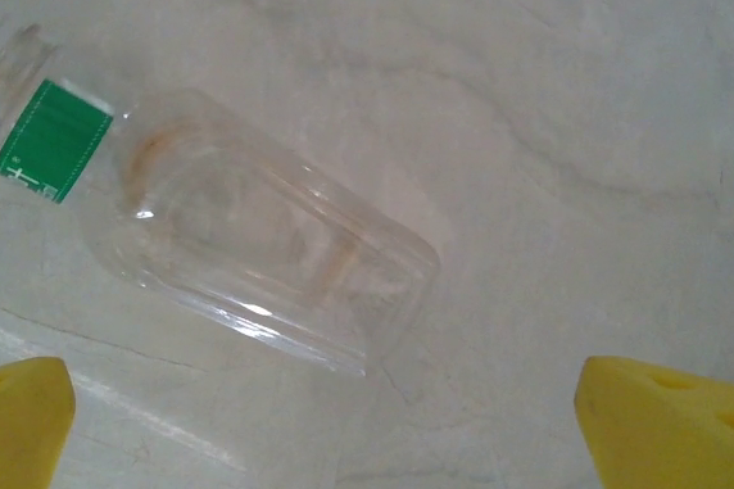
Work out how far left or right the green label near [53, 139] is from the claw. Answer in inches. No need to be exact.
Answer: Left by 3 inches.
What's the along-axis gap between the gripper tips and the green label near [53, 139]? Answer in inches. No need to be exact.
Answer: About 2 inches.
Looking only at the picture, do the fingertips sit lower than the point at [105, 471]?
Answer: No.
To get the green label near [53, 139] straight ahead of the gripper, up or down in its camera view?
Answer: Up.
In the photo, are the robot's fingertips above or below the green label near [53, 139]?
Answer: Below.
